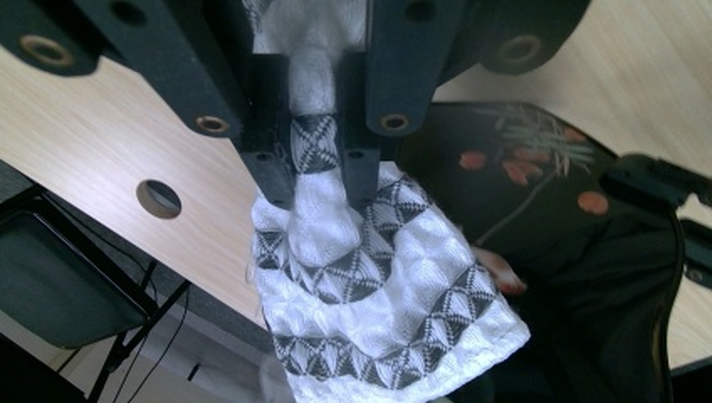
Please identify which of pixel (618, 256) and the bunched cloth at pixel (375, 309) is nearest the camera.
The bunched cloth at pixel (375, 309) sits closer.
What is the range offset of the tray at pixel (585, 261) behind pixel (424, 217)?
Around 7.8 cm, I think.
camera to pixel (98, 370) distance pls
Somewhere near 116.7 cm.
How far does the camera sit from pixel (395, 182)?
Around 9.6 cm.
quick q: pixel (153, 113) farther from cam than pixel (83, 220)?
nope
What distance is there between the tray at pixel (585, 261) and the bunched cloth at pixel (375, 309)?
Roughly 13.1 cm in a straight line.
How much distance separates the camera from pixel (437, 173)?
Around 21.2 cm.
